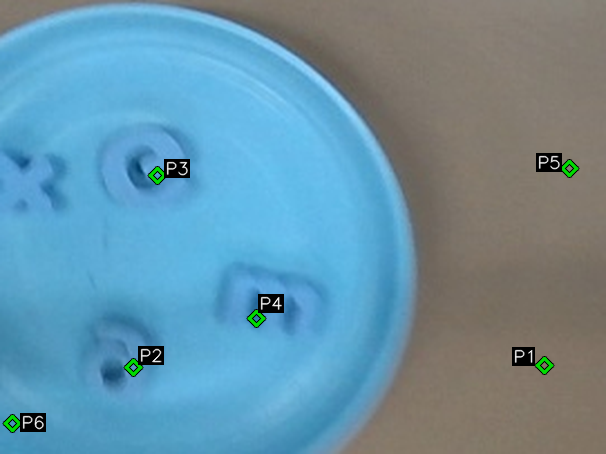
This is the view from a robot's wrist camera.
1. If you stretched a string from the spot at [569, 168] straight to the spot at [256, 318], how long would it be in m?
0.135
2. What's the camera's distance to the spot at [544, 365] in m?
0.364
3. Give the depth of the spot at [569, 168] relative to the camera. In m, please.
0.341
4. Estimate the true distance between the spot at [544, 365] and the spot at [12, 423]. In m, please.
0.220
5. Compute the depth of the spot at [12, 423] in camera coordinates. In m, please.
0.344
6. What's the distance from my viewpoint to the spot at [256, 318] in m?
0.347
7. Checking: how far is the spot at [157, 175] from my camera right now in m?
0.331
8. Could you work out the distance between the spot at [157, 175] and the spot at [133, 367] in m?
0.078
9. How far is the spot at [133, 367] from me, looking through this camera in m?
0.344
